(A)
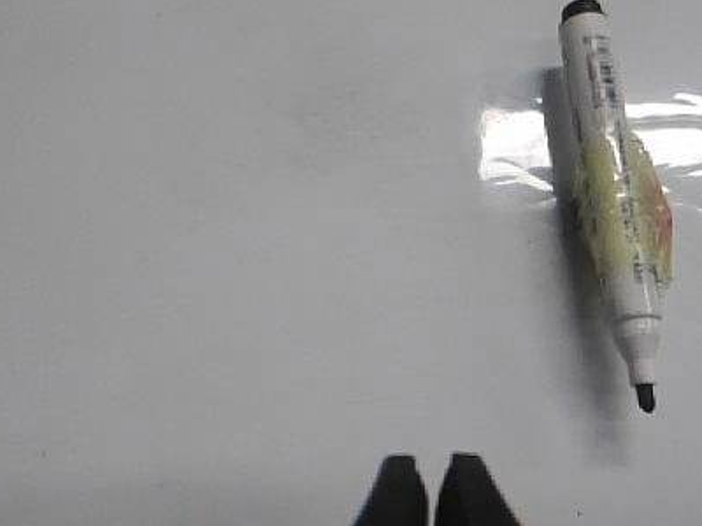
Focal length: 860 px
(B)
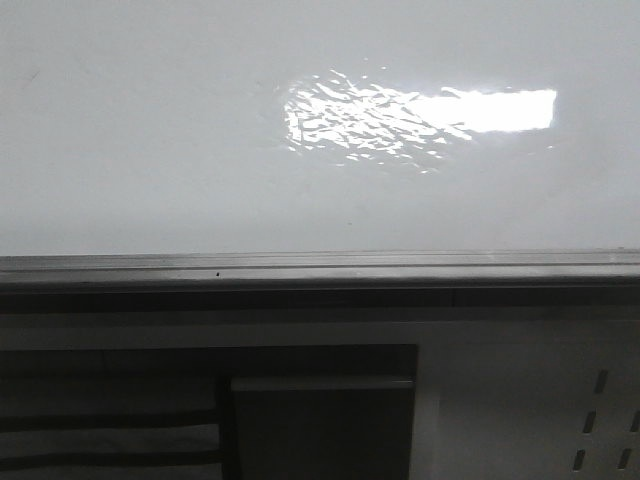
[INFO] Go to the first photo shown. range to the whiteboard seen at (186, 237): 27.4 centimetres.
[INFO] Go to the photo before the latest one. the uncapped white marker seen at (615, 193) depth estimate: 24.4 centimetres.
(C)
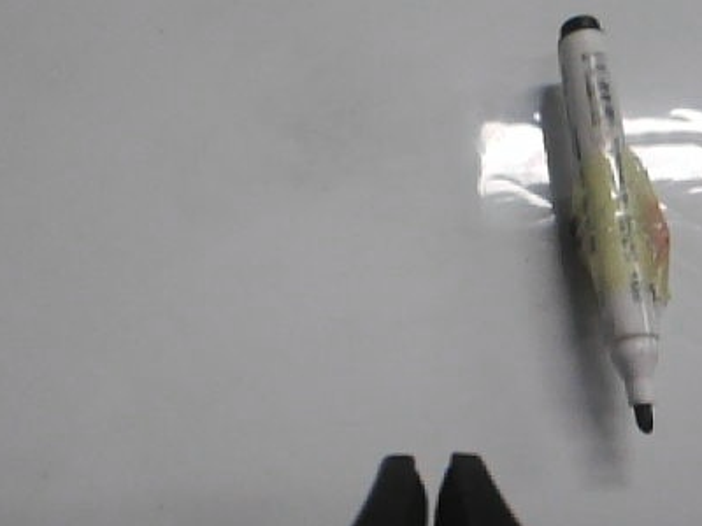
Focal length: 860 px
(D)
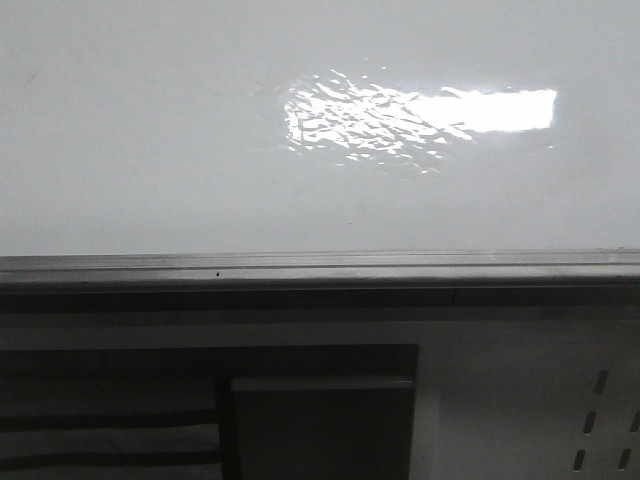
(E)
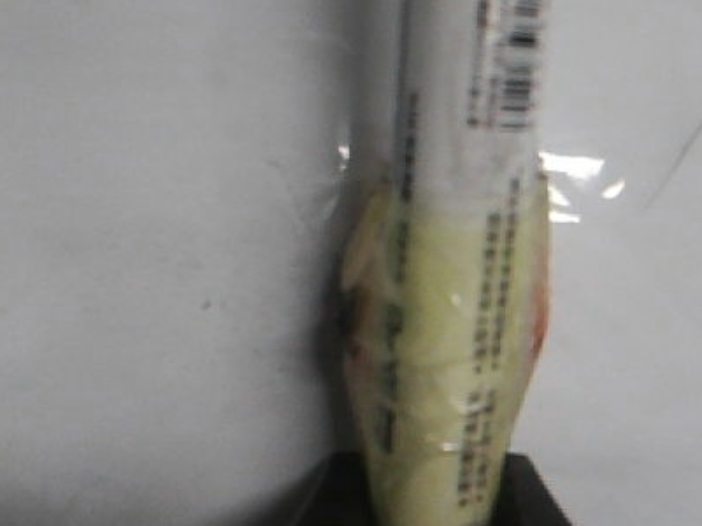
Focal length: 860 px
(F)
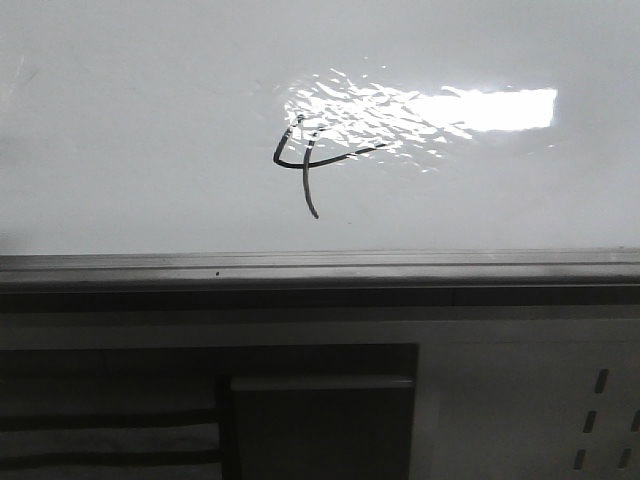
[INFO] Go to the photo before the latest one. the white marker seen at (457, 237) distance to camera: 8.8 centimetres.
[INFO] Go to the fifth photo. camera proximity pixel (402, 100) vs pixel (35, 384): Pixel (402, 100).
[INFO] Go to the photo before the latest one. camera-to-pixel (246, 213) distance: 11.5 centimetres.
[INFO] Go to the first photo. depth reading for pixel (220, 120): 28.8 centimetres.
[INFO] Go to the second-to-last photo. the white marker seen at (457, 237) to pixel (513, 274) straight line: 0.8 centimetres.
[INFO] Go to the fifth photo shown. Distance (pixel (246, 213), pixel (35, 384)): 3.5 centimetres.
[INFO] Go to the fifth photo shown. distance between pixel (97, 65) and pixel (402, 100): 4.3 centimetres.
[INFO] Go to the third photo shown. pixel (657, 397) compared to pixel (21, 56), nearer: Pixel (657, 397).
